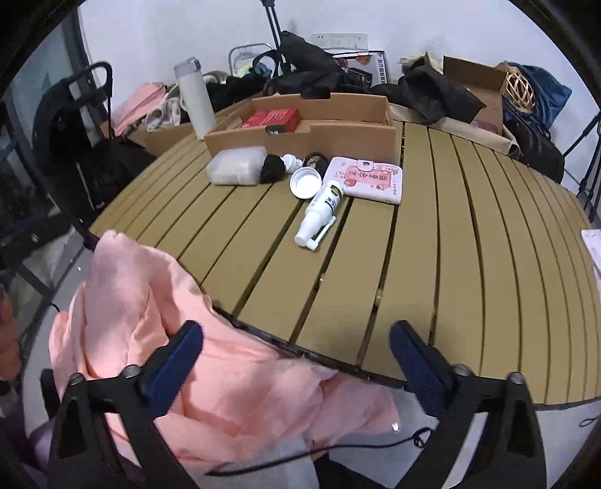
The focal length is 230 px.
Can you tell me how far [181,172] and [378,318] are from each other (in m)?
0.446

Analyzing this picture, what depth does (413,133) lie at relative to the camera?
0.399 m

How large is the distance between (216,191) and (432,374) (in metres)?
0.360

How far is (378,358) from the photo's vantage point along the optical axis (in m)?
0.170

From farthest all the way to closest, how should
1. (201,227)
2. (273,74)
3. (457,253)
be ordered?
1. (273,74)
2. (201,227)
3. (457,253)

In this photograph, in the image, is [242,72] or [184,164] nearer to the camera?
[184,164]

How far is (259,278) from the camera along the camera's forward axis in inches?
9.13

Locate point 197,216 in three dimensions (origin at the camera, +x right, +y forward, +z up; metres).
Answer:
(-0.144, 0.312, 0.057)

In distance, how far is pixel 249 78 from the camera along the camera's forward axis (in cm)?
65.8

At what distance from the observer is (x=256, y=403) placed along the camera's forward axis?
0.456 feet

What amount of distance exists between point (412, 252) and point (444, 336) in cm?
9.6

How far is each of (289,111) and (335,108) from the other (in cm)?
10.2

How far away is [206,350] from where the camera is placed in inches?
6.72

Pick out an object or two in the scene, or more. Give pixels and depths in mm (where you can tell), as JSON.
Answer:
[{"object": "clear plastic box", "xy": [236, 170]}, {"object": "red box", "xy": [272, 117], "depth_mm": 421}, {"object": "garment", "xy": [157, 338], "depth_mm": 149}, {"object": "white lid", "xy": [305, 182], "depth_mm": 287}, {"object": "cardboard tray", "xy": [349, 131], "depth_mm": 286}, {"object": "pink pouch", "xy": [366, 180], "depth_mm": 283}]

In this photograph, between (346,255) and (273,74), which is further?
(273,74)

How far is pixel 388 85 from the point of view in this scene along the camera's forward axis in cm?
60.4

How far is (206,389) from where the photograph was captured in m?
0.147

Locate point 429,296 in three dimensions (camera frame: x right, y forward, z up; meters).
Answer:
(0.128, 0.195, -0.040)
